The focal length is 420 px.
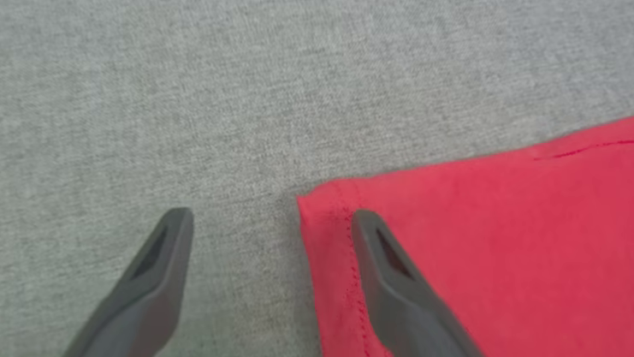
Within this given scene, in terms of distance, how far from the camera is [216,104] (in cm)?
13.4

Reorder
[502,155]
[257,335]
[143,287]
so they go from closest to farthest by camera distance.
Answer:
[143,287]
[257,335]
[502,155]

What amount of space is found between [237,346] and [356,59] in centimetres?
9.9

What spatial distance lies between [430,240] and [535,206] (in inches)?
1.43

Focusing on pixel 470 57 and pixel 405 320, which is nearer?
pixel 405 320

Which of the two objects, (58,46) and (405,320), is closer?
(405,320)

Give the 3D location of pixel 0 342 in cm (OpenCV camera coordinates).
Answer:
(-9.2, 4.7, 11.1)

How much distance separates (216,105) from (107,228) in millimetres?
51

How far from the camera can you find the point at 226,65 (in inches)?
5.44

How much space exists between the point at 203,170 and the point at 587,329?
0.127 m

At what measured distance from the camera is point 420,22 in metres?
0.150

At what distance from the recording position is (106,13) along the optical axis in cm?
13.9

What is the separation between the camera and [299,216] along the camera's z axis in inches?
5.07

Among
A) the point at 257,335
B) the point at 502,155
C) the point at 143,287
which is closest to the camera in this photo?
the point at 143,287

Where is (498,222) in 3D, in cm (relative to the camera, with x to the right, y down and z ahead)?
(5.7, 1.4, 13.5)

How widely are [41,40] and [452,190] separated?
0.144 m

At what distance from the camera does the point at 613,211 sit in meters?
0.141

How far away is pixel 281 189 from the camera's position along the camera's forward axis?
0.427 ft

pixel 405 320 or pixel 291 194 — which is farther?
pixel 291 194

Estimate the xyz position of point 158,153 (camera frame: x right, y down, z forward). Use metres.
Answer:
(-0.050, -0.008, 0.128)

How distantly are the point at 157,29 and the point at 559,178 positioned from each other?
0.142 metres

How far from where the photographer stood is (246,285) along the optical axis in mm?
123

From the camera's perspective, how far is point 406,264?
0.283 ft
